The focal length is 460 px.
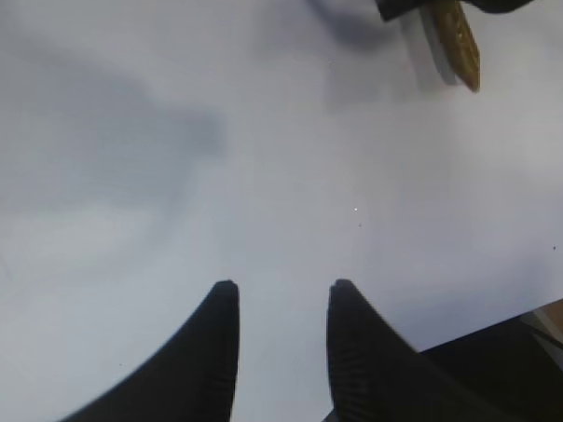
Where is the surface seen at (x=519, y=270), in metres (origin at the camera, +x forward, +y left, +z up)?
(0.268, -0.136, -0.034)

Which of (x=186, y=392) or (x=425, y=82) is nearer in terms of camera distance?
(x=186, y=392)

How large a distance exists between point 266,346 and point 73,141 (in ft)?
0.475

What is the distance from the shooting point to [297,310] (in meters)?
0.253

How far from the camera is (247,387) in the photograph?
10.20 inches

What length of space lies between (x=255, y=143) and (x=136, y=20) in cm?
7.8

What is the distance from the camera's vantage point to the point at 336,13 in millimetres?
219

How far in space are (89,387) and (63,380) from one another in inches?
0.54

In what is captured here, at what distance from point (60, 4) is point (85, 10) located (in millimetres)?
11

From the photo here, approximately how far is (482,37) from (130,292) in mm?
221

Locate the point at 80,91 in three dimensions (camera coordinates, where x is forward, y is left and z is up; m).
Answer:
(0.210, 0.093, 0.055)

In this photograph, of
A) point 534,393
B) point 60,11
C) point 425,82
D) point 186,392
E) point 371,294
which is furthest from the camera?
point 534,393

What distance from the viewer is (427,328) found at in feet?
0.878

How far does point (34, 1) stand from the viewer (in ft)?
0.653

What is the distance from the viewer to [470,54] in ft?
0.740

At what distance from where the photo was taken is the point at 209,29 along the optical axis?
213 mm

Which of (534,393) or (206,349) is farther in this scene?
(534,393)

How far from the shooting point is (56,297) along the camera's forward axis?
0.231 meters

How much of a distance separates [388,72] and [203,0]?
9.6 centimetres

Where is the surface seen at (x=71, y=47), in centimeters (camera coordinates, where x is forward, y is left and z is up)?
(20.6, 9.5, 7.4)

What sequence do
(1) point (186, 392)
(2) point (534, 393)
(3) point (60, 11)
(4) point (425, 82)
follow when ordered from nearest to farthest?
(1) point (186, 392) < (3) point (60, 11) < (4) point (425, 82) < (2) point (534, 393)

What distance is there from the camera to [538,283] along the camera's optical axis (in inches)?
10.71

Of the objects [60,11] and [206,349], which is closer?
[206,349]
